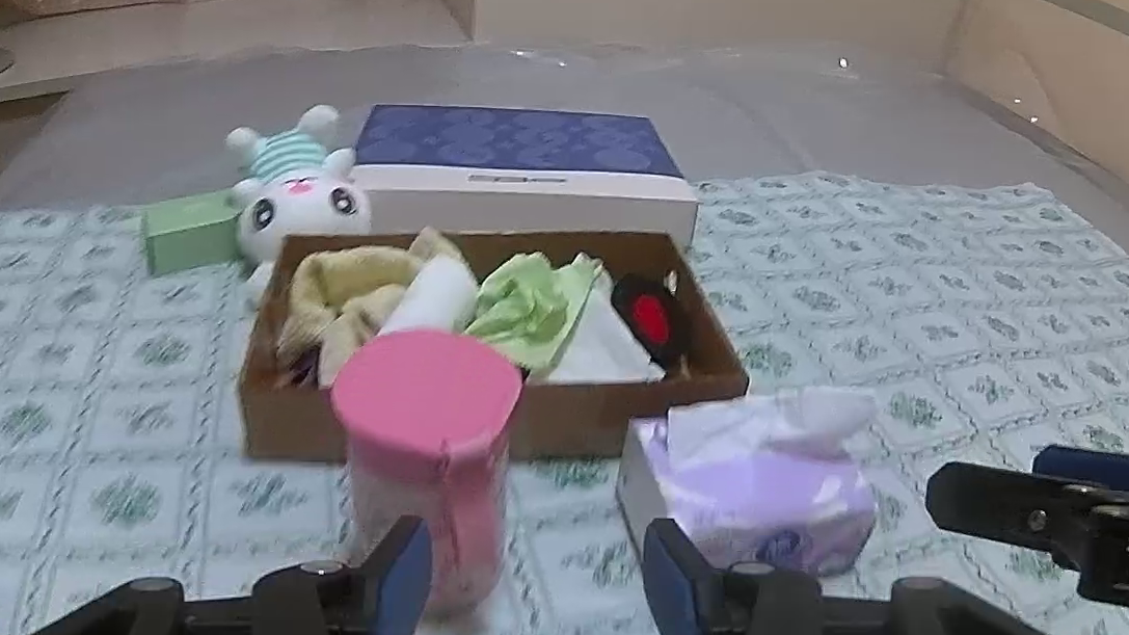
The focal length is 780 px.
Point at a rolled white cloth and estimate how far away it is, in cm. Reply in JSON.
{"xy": [437, 299], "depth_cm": 55.4}
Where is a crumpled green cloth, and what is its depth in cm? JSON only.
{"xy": [533, 308], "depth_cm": 56.1}
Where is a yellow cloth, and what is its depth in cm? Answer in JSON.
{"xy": [351, 291], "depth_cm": 58.3}
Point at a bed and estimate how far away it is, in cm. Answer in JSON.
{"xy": [1027, 332], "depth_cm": 71.0}
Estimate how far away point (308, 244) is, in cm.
63.5
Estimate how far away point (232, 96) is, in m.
1.099
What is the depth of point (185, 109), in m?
1.048
